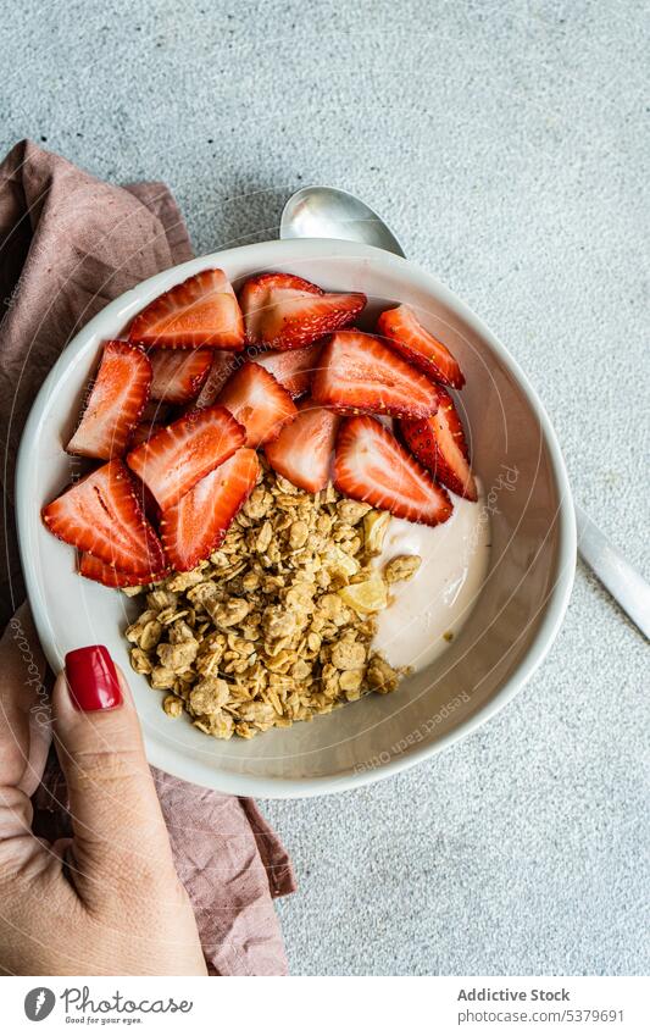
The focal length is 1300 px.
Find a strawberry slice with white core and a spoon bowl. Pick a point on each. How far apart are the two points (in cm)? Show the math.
Strawberry slice with white core: pixel (370, 378), depth ≈ 35.1 cm
Spoon bowl: pixel (335, 219), depth ≈ 39.0 cm
Gap in the image plane ≈ 5.3 cm
Depth gap = 39.0 − 35.1 = 3.9 cm
Distance = √(gap in the image plane² + depth gap²) = √(5.3² + 3.9²) = 6.6 cm
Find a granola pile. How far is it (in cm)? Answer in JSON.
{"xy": [273, 615], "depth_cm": 33.8}
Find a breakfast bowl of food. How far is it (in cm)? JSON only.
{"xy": [294, 513], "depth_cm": 34.7}
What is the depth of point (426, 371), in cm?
35.5
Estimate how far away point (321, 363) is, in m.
0.352
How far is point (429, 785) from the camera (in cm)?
39.3
